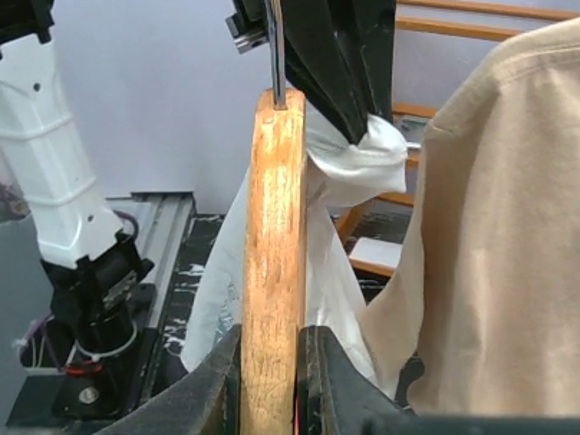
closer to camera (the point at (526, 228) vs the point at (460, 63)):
The point at (526, 228)
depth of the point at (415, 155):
64.6 centimetres
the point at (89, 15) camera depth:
74.3 centimetres
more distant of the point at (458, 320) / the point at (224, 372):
The point at (458, 320)
